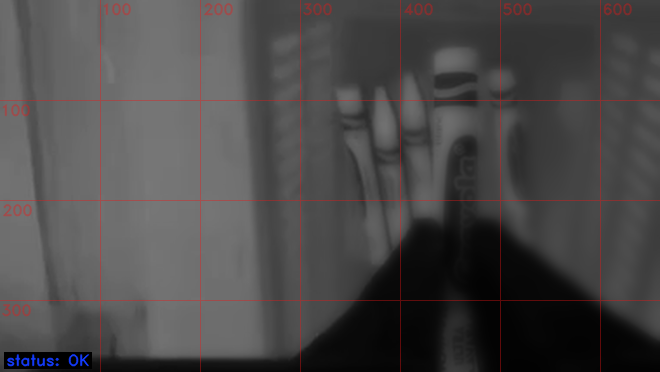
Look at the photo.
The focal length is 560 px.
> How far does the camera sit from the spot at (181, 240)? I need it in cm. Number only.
24.1
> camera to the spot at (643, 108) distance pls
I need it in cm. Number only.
15.1
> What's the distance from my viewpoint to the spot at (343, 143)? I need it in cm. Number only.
20.1
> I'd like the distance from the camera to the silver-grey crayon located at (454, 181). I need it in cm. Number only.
9.8
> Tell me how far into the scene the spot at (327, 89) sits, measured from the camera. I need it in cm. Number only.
18.8
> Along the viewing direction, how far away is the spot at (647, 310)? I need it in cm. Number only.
15.0
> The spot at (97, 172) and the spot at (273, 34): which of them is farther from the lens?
spot at (97, 172)
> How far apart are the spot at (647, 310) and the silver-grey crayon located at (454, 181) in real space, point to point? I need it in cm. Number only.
9.2
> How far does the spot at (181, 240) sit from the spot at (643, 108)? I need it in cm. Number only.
18.0
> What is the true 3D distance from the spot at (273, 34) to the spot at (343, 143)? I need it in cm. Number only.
6.6
